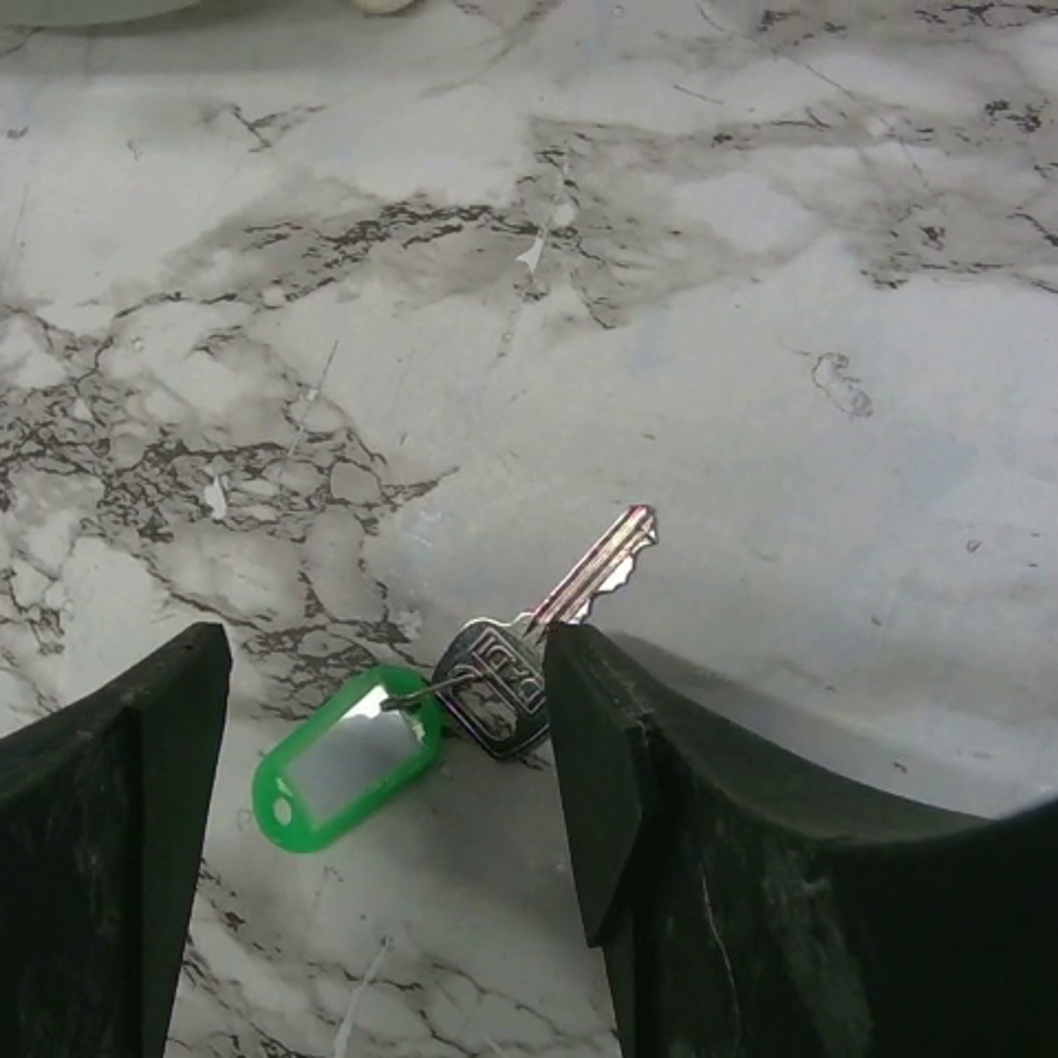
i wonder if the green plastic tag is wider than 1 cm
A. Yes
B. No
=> A
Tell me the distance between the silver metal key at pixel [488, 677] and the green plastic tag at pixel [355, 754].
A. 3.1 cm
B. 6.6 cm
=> A
